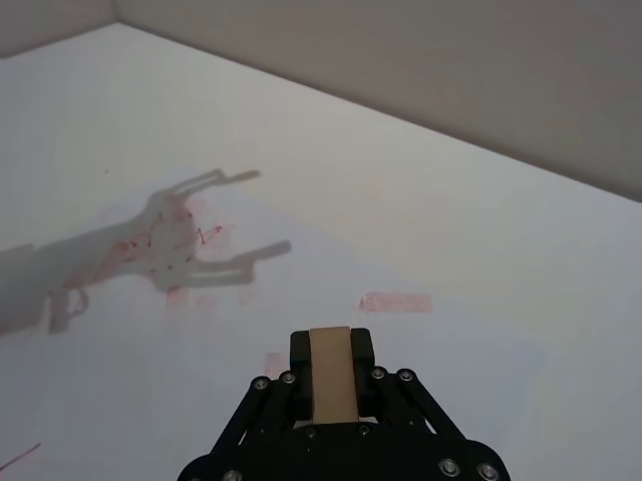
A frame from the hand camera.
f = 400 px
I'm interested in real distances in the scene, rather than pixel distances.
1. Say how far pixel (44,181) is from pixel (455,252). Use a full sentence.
The vector from pixel (44,181) to pixel (455,252) has a length of 338 mm.
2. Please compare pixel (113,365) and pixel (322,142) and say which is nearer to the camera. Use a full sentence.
Of pixel (113,365) and pixel (322,142), the one in front from the camera's view is pixel (113,365).
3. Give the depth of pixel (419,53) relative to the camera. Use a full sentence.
The estimated depth of pixel (419,53) from the camera is 311 mm.
